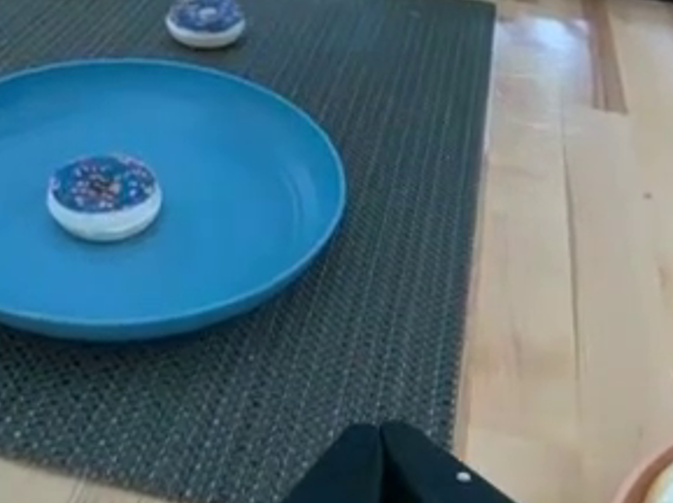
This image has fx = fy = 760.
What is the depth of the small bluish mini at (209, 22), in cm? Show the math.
Physical size ≈ 5.6 cm
Edge pixels: (164, 22), (245, 22)
Apparent size = 245 - 164 = 81 px
Distance = focal length * physical size / apparent size = 760 * 5.6 / 81 = 52.5 cm
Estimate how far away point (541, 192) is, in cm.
43.5
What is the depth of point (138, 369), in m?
0.308
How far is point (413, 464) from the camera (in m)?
0.089
